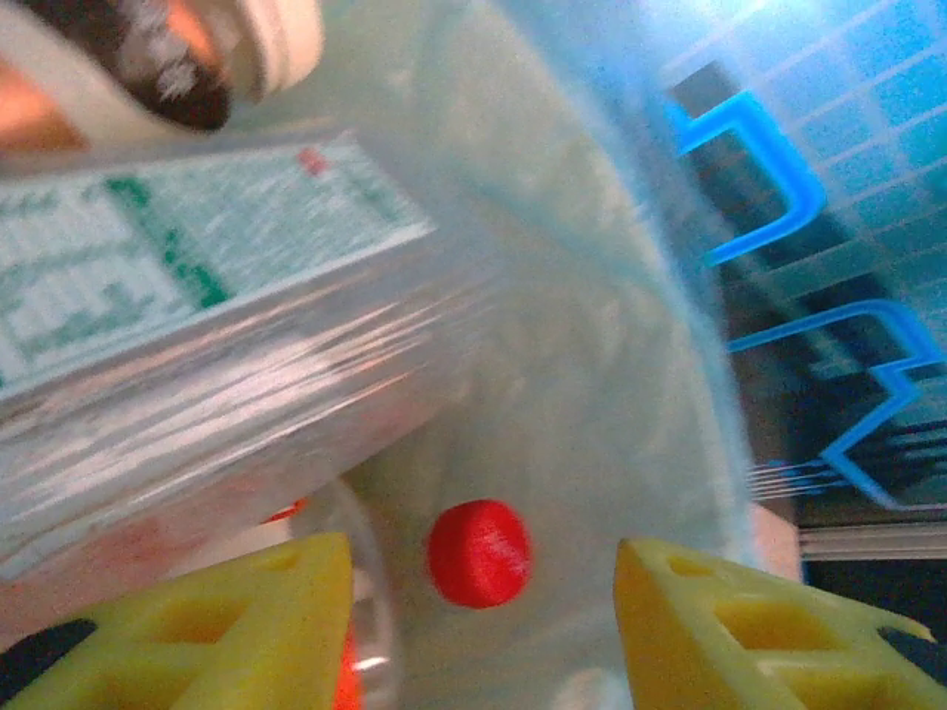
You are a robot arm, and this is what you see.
**Grasp planning: width of the small red cap at <478, 543>?**
Approximately 1.2 inches.

**The bottle at <96, 73> to the small red cap at <478, 543>, how far?**
Approximately 5.8 inches.

**How do the small red cap at <478, 543> and the bottle at <96, 73> compare, which is closer to the camera?**
The bottle.

